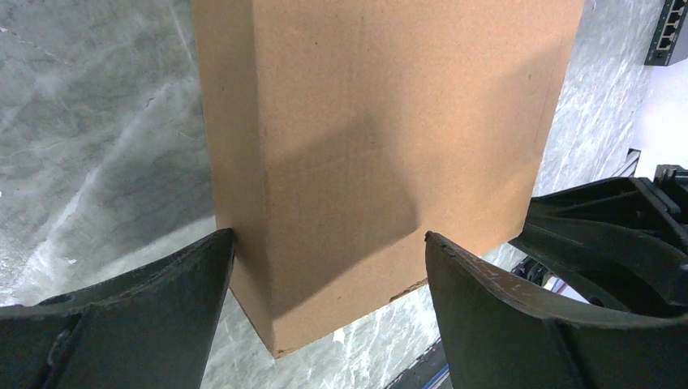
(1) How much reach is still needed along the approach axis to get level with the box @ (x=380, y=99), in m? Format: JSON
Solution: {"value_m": 0.023}
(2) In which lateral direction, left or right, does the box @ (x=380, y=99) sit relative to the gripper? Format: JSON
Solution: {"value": "right"}
